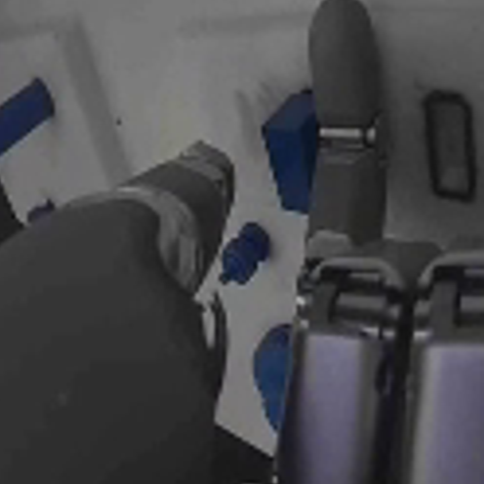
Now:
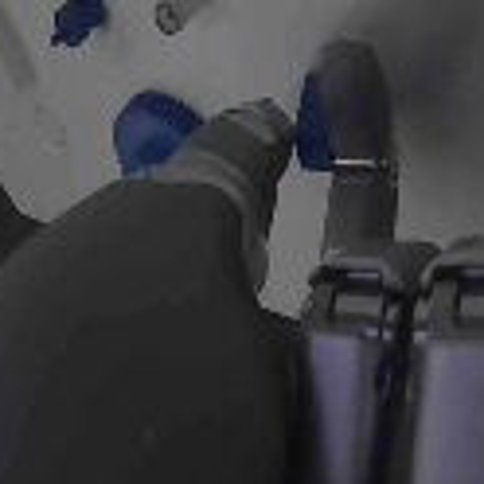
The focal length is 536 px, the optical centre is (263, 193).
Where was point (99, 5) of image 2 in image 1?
[266, 242]
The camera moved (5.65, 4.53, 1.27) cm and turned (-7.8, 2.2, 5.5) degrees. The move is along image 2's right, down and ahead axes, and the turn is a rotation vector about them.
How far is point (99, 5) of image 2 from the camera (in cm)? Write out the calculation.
Match in image 1: (266, 242)
Lens distortion: too large to triangulate
Estimated depth ≈ 19.4 cm
